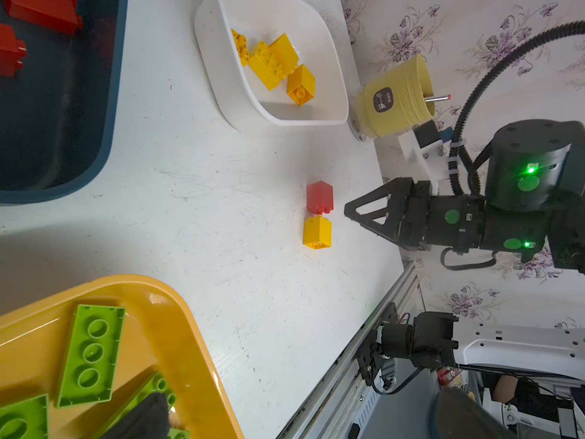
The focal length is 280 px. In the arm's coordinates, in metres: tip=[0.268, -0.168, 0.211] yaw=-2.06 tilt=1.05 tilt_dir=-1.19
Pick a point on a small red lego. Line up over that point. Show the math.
Small red lego: pixel (44, 18)
Where the gripper would land: (116, 362)
Offset right in the image ≈ -0.083 m
Offset up in the image ≈ 0.232 m
Image right, in the arm's axes = (cos(yaw), sin(yaw)) = (cos(-2.06), sin(-2.06)) = (-0.470, -0.883)
Image up, in the arm's axes = (-sin(yaw), cos(yaw)) = (0.883, -0.470)
Move = offset right × image right + offset up × image up = -0.083 × (-0.470, -0.883) + 0.232 × (0.883, -0.470) = (0.244, -0.036) m
Goal = tip + move = (0.268, -0.168) + (0.244, -0.036) = (0.512, -0.204) m
Length of the move = √(0.244² + (-0.036)²) = 0.247 m
Lined up before the move (within 0.02 m)? 0.247 ≥ 0.02, so no
